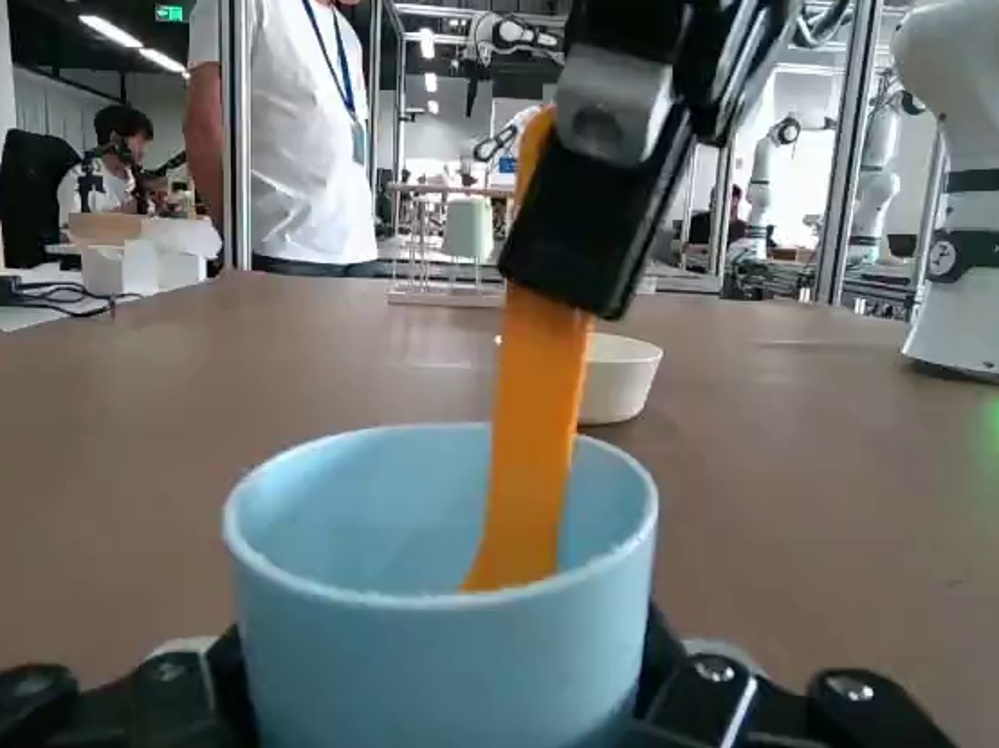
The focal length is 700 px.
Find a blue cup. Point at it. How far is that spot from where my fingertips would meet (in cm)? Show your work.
Where the fingertips would meet: at (465, 586), depth ≈ 15.6 cm
Blue cup: at (437, 673), depth ≈ 8.5 cm
Forward = object depth - fingertip depth = 8.5 - 15.6 = -7.1 cm
Right of the fingertips ≈ 0.0 cm
Down from the fingertips ≈ -1.2 cm
Straight-line distance = √(forward² + right² + down²) = √((-7.1)² + 0.0² + (-1.2)²) = 7.2 cm
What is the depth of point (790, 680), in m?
0.210
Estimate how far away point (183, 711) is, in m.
0.093
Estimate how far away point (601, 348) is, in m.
0.534
